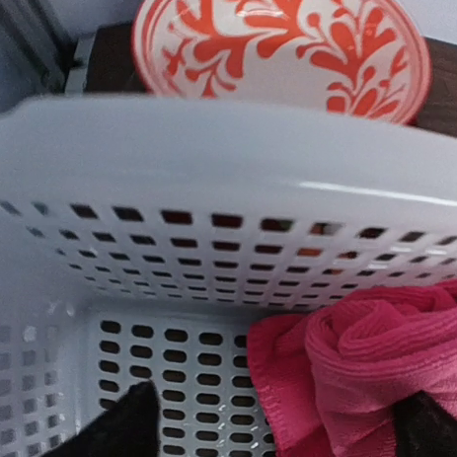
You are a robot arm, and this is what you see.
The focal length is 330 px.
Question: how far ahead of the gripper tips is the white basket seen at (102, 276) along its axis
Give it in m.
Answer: 0.026 meters

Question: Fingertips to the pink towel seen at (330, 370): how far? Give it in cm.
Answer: 2.2 centimeters

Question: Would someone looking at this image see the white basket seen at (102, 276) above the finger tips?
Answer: yes

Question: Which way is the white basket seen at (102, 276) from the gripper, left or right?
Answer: left

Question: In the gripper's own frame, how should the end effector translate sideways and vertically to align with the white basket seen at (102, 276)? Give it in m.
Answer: left by 0.061 meters, up by 0.030 meters

